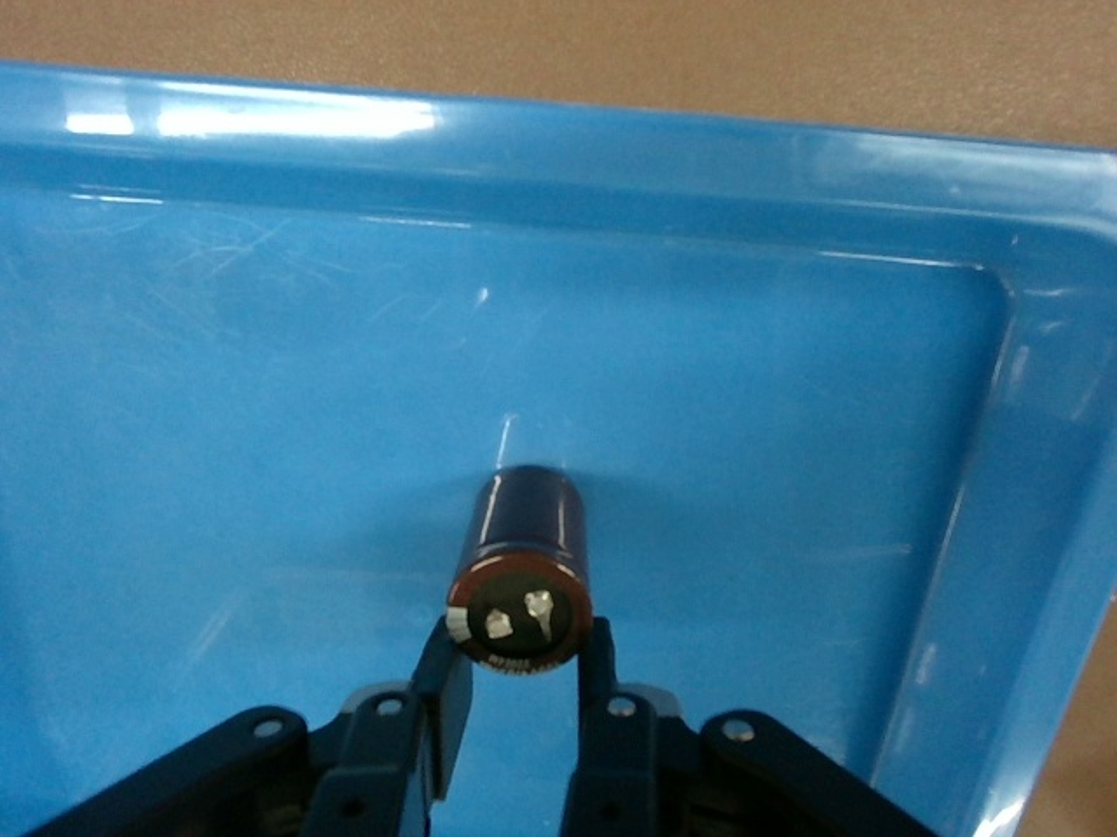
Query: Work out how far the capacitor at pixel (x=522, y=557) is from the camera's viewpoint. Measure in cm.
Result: It's roughly 13.4 centimeters from the lens.
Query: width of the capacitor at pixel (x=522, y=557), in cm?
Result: About 2.7 centimeters, judging by the image.
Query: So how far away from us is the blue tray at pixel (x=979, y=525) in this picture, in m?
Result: About 0.176 meters.
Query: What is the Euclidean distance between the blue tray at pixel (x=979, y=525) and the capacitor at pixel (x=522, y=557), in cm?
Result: approx 12.5 centimeters
